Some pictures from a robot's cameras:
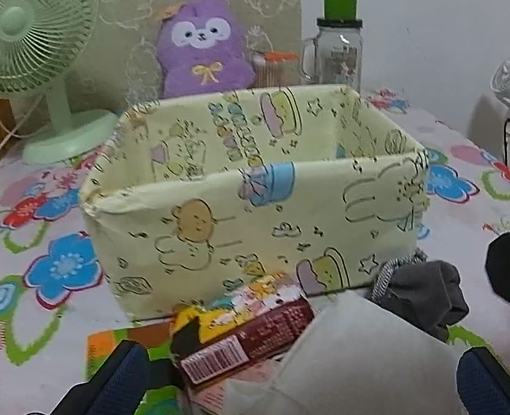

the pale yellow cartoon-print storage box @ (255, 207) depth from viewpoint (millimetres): 194
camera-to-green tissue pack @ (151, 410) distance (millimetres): 157
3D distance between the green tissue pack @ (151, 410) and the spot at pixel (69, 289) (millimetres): 147
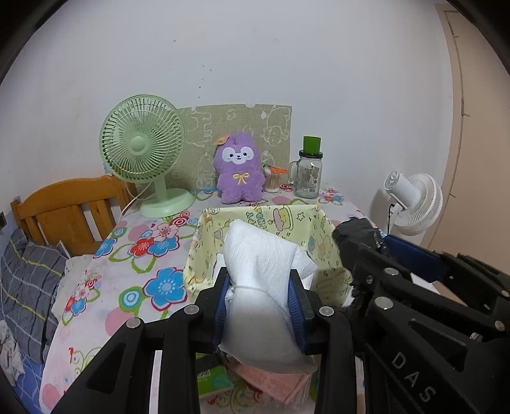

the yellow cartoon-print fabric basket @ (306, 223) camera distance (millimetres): 331
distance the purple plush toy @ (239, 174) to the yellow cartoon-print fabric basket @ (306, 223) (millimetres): 275
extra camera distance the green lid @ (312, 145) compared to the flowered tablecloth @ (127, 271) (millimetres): 203
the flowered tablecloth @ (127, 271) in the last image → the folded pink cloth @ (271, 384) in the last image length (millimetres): 317
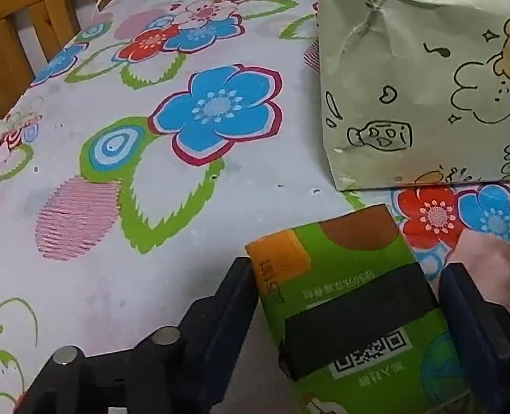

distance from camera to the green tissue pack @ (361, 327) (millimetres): 96
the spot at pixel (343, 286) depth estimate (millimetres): 105
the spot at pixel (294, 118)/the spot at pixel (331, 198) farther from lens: spot at pixel (294, 118)
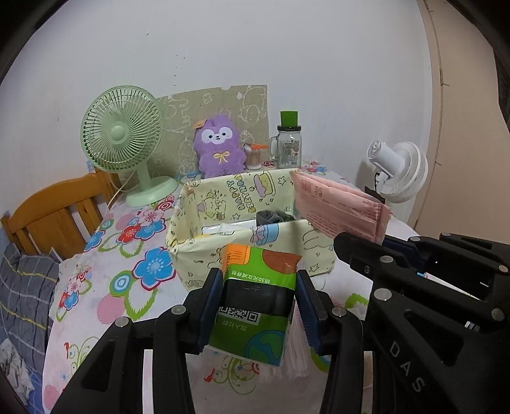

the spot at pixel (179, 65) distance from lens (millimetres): 431
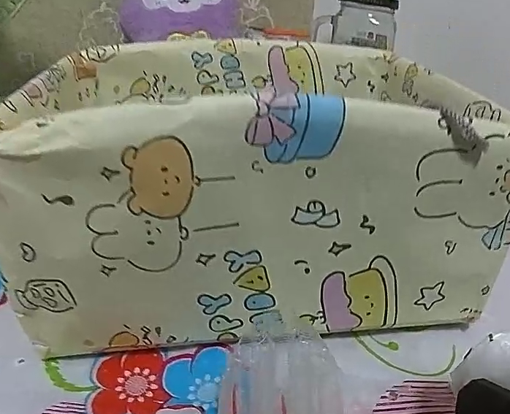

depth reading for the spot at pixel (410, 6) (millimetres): 631
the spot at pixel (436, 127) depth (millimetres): 134
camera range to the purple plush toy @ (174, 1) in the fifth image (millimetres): 481
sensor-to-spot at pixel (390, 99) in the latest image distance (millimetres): 259
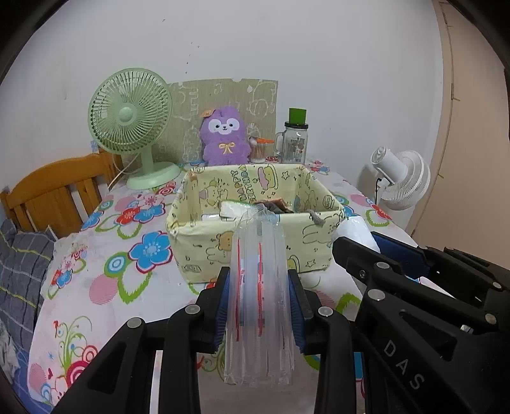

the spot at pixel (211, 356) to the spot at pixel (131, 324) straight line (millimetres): 138
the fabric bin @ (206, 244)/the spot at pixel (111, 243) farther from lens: spot at pixel (111, 243)
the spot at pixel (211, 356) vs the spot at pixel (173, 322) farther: spot at pixel (211, 356)
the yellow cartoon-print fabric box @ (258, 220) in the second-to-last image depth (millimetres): 140
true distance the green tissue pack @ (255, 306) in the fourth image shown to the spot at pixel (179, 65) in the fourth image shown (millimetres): 680
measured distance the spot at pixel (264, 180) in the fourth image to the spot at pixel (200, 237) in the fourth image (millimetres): 174
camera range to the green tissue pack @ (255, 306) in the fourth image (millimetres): 97
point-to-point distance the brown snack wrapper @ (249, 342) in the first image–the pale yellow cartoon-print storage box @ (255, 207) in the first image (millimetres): 68
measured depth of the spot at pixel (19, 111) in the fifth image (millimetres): 151
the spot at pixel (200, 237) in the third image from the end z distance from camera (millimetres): 179
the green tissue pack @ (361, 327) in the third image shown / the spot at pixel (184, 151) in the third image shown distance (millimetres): 136
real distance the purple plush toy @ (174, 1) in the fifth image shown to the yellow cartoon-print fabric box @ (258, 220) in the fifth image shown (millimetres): 434
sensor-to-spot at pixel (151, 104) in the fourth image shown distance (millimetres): 336
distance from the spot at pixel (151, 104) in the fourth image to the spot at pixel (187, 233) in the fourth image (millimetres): 333
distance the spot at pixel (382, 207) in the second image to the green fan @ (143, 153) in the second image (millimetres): 1006
